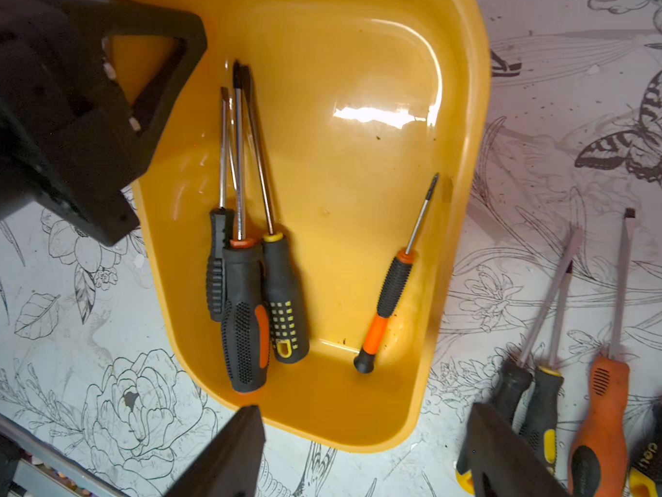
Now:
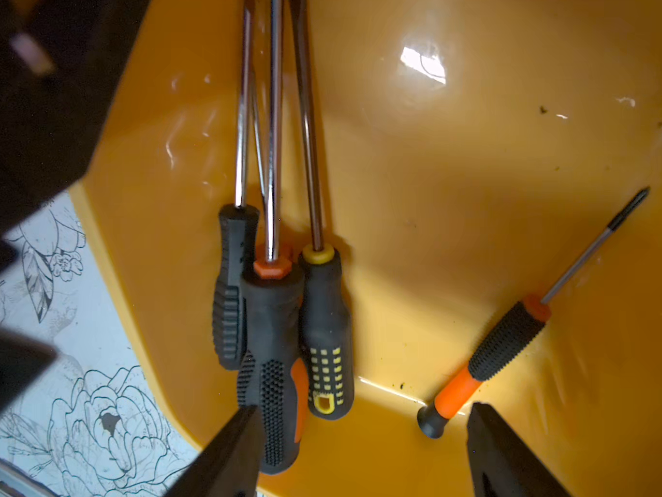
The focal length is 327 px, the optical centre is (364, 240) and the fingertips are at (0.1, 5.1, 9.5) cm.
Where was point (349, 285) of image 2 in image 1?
[296, 261]
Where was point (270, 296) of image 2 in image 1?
[240, 256]
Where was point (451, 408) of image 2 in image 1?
[374, 345]
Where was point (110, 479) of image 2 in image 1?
[128, 449]
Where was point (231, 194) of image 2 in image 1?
[217, 201]
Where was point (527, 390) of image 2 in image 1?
[414, 320]
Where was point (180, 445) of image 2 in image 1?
[184, 412]
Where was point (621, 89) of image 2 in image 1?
[408, 125]
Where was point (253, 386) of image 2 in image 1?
[230, 323]
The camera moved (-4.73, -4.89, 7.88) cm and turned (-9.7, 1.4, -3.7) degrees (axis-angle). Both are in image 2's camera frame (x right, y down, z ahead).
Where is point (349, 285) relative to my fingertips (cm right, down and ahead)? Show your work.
Same point in image 1: (296, 261)
Lens distortion: small
Without the rotation = (296, 261) rotated by (9.7, -1.4, 3.7) degrees = (288, 201)
Disparity in y = 201 - 285 = -84 px
Pixels from centre = 201 - 240 = -39 px
Depth = (focal length * move down - pixels from centre * move ahead) / disparity = (327 * (-4.89) - (-39) * 7.88) / (-84) = (-1599.03 - (-307.32)) / (-84) = -1291.71 / (-84) = 15.4 cm
Right of the camera = (x - centre x) * depth / focal length = (349 - 364) * 15.4 / 327 = -0.7 cm
Down from the camera = (y - centre y) * depth / focal length = (285 - 240) * 15.4 / 327 = 2.1 cm
From the fingertips = (right, down, depth) - fingertips = (-0.7, 2.1, 15.4) - (0.1, 5.1, 9.5) = (-0.8, -3.0, 5.9) cm
Between the fingers? no
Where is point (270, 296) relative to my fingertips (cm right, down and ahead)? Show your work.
Same point in image 1: (240, 256)
Lens distortion: small
Without the rotation = (240, 256) rotated by (9.7, -1.4, 3.7) degrees = (231, 192)
Disparity in y = 192 - 296 = -104 px
Pixels from centre = 192 - 240 = -48 px
Depth = (focal length * move down - pixels from centre * move ahead) / disparity = (327 * (-4.89) - (-48) * 7.88) / (-104) = (-1599.03 - (-378.24)) / (-104) = -1220.79 / (-104) = 11.7 cm
Right of the camera = (x - centre x) * depth / focal length = (270 - 364) * 11.7 / 327 = -3.4 cm
Down from the camera = (y - centre y) * depth / focal length = (296 - 240) * 11.7 / 327 = 2.0 cm
From the fingertips = (right, down, depth) - fingertips = (-3.4, 2.0, 11.7) - (0.1, 5.1, 9.5) = (-3.5, -3.1, 2.2) cm
Between the fingers? no
